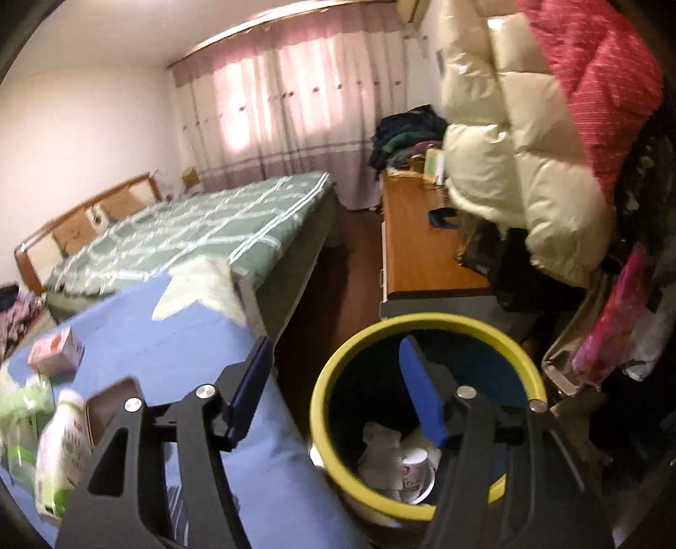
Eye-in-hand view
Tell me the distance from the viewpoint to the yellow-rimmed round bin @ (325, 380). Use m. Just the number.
0.243
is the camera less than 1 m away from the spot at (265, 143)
no
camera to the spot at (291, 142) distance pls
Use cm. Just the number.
261.3
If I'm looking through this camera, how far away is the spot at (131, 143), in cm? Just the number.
197.6
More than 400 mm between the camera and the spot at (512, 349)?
no
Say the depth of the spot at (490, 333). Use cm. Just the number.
25.6
